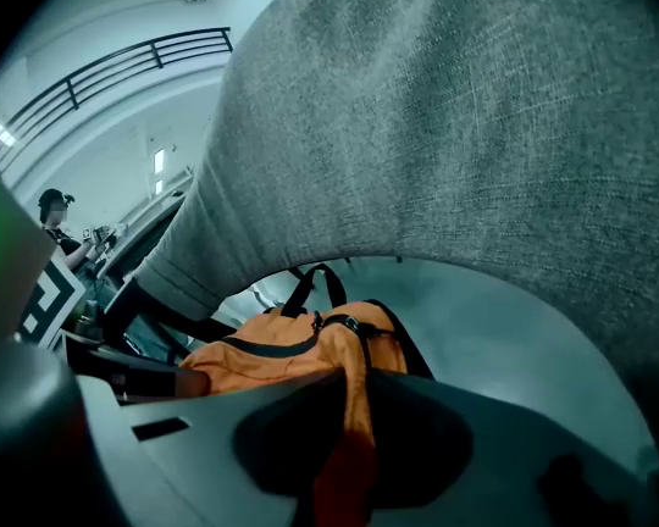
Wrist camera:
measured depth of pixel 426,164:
0.087 meters
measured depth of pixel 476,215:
0.076 meters
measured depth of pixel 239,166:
0.168 meters
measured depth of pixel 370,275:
0.961 meters
